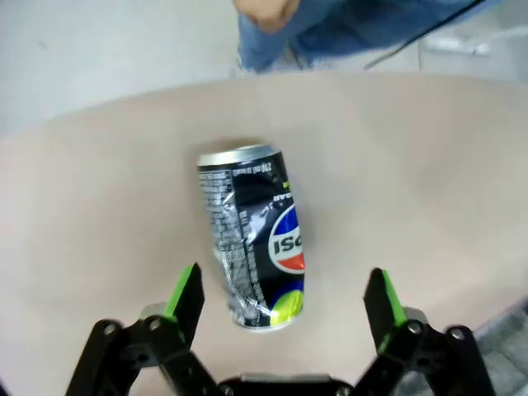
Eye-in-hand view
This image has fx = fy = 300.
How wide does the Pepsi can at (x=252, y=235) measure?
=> Approximately 5.5 cm
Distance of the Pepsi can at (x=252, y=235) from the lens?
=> Approximately 16.9 cm
